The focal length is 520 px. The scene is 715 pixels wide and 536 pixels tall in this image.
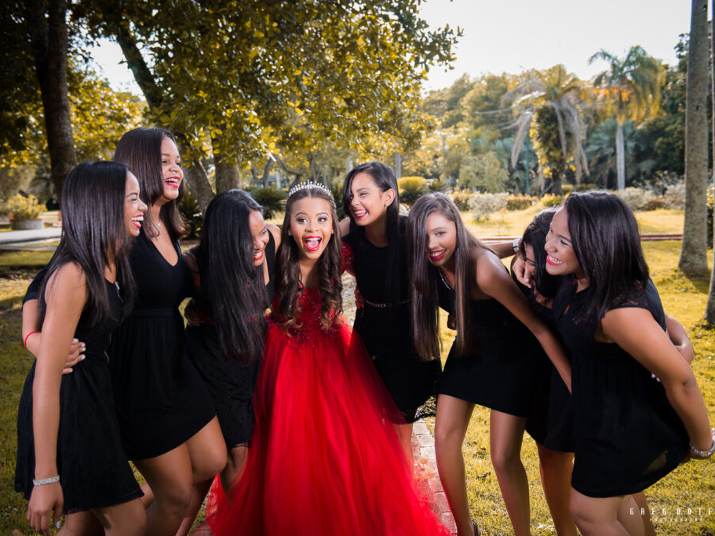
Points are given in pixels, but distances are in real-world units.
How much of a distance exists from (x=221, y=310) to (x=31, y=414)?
3.36 feet

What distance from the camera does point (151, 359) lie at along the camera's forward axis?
2518 mm

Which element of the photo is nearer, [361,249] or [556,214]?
[556,214]

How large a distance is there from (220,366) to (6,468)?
9.16ft

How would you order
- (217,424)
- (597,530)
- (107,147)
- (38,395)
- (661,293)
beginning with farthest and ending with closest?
(107,147) > (661,293) > (217,424) > (597,530) > (38,395)

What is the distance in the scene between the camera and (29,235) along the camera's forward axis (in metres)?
25.0

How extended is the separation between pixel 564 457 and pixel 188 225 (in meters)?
2.60

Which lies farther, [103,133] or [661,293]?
[103,133]

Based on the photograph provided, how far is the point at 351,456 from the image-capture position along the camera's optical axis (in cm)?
318

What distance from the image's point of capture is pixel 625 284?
2.27 metres

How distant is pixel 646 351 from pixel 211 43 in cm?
756

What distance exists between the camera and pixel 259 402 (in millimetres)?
3284

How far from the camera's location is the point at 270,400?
330 cm

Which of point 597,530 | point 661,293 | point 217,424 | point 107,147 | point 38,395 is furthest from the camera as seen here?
point 107,147

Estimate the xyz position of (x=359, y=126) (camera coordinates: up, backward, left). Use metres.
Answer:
(2.35, -8.60, -0.03)

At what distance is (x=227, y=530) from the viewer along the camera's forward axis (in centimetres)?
305

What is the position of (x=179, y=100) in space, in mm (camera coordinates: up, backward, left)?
(2420, -7402, 2582)

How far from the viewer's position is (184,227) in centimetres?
300

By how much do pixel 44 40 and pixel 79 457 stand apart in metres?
8.29

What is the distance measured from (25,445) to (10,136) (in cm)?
902

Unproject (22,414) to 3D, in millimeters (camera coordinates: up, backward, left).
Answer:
(-625, -2155, 1427)

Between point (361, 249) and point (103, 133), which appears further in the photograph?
point (103, 133)

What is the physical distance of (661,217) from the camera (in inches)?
920
